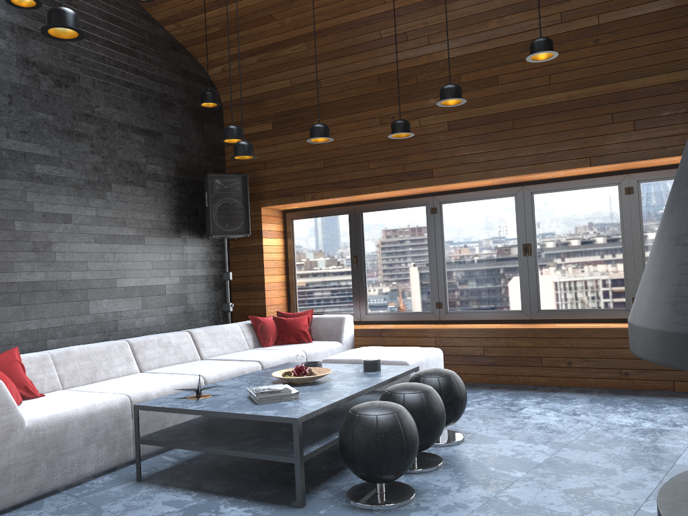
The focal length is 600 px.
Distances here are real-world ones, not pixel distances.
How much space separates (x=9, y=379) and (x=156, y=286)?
2.73 meters

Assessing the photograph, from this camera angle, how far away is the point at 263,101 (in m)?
6.99

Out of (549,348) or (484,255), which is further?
(484,255)

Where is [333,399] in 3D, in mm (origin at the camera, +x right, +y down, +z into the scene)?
(-57, 784, 3274)

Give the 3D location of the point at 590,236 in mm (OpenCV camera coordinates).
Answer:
(2365, -198, 5722)

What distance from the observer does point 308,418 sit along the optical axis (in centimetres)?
296

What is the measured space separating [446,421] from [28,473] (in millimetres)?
2385

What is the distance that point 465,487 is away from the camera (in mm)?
3027

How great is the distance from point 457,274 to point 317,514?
3951mm

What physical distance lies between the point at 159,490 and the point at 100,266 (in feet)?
9.58

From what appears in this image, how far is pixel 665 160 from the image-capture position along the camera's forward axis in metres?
5.15

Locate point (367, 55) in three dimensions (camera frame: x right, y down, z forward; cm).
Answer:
(24, -211, 626)

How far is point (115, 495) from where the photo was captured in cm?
317

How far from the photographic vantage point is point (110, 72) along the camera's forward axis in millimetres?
5804

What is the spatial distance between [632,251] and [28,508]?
5.14 metres

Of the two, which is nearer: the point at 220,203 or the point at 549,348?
the point at 549,348

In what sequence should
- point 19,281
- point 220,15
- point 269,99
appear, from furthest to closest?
point 269,99, point 220,15, point 19,281

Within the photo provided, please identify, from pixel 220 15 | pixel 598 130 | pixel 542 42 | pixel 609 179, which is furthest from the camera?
pixel 220 15

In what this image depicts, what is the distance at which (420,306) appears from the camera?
6.55m

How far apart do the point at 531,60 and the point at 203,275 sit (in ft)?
13.9

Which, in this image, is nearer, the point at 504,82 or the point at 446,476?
the point at 446,476

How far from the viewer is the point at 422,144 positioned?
238 inches

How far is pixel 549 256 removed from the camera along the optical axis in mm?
5902
